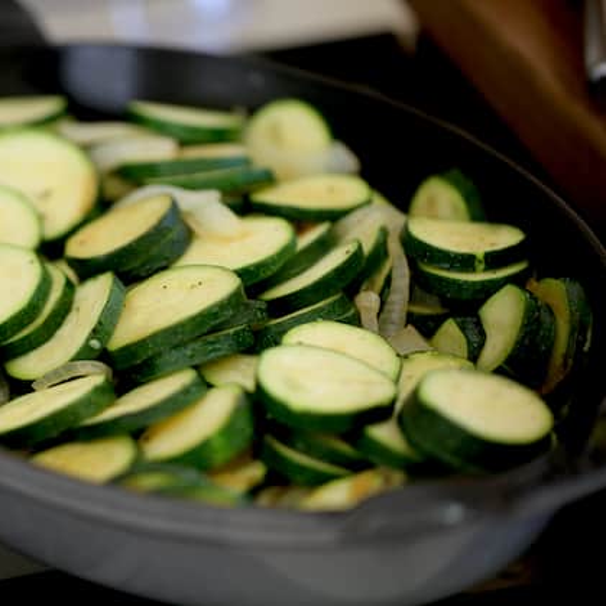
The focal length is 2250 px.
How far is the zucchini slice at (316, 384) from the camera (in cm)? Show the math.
Opposite edges: (254, 378), (395, 402)
Physical size ≈ 4.5 cm
Size in the image = √((395 − 254)² + (402 − 378)²) = 143 px
Depth = focal length × physical size / size in the image = 2250 × 4.5 / 143 = 70.8 cm
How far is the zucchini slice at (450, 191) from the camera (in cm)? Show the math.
Opposite edges: (408, 209), (482, 209)
Physical size ≈ 2.7 cm
Size in the image = 482 − 408 = 74 px
Depth = focal length × physical size / size in the image = 2250 × 2.7 / 74 = 82.1 cm
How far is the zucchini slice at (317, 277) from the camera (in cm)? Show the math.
Opposite edges: (270, 312), (364, 252)
Physical size ≈ 3.8 cm
Size in the image = √((364 − 270)² + (312 − 252)²) = 112 px
Depth = focal length × physical size / size in the image = 2250 × 3.8 / 112 = 76.3 cm
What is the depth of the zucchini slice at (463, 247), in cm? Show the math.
Opposite edges: (402, 240), (526, 251)
Physical size ≈ 4.3 cm
Size in the image = √((526 − 402)² + (251 − 240)²) = 124 px
Depth = focal length × physical size / size in the image = 2250 × 4.3 / 124 = 78.0 cm
